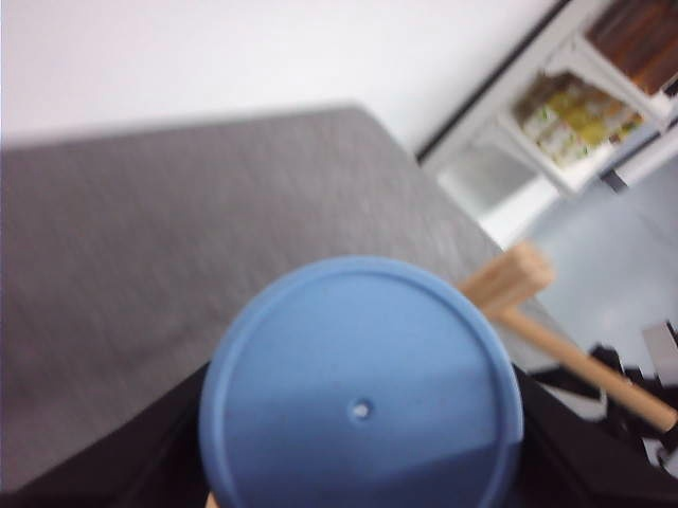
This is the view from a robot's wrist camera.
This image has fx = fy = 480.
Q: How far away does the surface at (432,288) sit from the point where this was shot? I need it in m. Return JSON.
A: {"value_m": 0.086}
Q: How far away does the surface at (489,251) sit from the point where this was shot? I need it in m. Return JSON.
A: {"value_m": 0.946}
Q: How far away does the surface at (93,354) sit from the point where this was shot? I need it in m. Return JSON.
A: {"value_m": 0.427}
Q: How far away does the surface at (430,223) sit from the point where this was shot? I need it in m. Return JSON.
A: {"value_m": 0.884}
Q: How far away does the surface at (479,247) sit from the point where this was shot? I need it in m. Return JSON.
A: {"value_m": 0.930}
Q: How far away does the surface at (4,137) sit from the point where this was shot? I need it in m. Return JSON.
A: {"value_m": 0.499}
